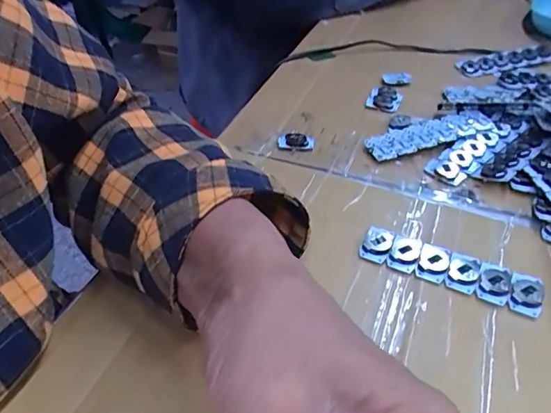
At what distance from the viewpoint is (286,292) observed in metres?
0.15

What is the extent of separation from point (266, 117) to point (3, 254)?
0.27 m

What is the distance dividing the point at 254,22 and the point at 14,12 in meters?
0.45

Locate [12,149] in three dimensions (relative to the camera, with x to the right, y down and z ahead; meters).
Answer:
(-0.119, -0.026, 0.210)

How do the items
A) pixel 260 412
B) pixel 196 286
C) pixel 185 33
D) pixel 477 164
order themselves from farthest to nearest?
pixel 185 33 > pixel 477 164 > pixel 196 286 > pixel 260 412

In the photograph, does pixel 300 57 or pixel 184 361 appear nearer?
pixel 184 361

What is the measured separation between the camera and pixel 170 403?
23.1 cm

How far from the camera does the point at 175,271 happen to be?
0.700 ft

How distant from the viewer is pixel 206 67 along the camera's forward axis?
33.06 inches

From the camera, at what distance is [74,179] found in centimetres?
28.0

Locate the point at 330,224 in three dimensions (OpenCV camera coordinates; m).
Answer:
(0.040, 0.013, 0.332)

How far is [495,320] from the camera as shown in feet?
0.87

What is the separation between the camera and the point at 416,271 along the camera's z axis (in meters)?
0.29

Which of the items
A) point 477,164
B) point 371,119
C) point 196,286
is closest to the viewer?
point 196,286

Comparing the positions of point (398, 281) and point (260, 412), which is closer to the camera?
point (260, 412)

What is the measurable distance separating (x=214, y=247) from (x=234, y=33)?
0.58 m

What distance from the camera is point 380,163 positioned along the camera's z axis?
369 mm

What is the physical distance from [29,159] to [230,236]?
10.4cm

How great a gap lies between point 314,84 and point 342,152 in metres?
0.11

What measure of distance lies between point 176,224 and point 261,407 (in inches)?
4.57

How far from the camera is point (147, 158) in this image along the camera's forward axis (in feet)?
0.86

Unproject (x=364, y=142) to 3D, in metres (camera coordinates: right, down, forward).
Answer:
(0.073, -0.053, 0.383)

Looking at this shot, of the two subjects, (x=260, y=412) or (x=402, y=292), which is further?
(x=402, y=292)
